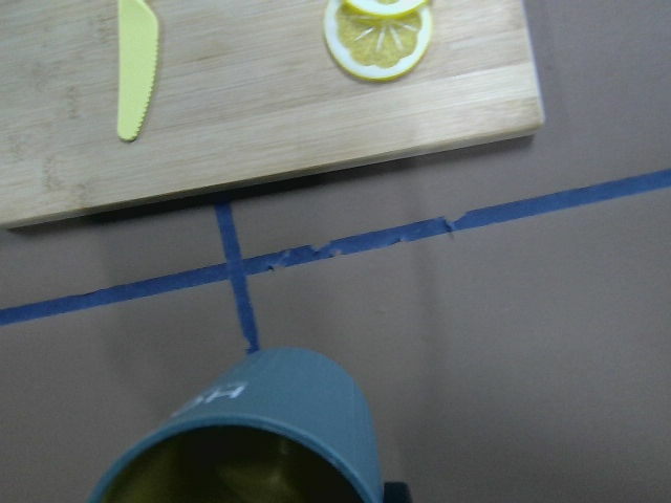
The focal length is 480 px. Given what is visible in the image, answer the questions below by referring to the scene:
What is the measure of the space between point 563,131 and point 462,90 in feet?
0.21

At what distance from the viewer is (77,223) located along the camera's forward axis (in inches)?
11.70

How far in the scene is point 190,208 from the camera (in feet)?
0.95

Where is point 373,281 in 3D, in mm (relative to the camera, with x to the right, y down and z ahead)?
(21, 18, 281)

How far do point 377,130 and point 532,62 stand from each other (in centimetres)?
8.9

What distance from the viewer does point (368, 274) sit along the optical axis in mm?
281

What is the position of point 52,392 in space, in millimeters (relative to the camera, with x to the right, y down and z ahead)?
(-176, 88, 299)

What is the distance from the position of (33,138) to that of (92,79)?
0.165ft

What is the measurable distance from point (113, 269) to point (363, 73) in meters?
0.19

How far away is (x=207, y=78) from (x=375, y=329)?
0.568ft

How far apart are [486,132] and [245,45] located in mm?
142

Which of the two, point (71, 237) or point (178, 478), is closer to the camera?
point (178, 478)

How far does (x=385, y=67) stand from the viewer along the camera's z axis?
0.26 m

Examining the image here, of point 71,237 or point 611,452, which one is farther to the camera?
point 71,237

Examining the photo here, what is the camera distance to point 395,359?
0.919 feet

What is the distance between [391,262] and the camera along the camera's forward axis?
0.28 m

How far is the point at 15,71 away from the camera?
0.29 m

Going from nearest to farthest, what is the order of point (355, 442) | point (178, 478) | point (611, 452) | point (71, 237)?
point (355, 442), point (178, 478), point (611, 452), point (71, 237)

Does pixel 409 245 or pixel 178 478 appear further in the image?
pixel 409 245

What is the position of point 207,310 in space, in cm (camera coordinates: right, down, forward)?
(-7.8, 3.6, 29.0)

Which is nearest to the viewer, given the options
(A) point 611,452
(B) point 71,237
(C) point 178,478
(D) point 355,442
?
(D) point 355,442

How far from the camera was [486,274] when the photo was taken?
0.902 feet

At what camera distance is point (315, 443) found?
127 millimetres
